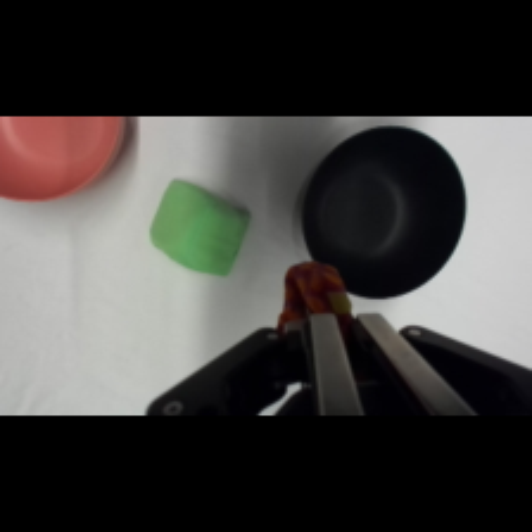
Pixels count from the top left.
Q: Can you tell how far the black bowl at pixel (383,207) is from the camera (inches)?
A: 13.9 in.
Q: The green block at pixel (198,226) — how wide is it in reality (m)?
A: I'd say 0.100 m.
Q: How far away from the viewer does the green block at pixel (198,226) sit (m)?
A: It's roughly 0.299 m from the lens.
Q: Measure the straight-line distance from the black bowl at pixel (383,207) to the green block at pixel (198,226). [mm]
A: About 224 mm, straight-line.
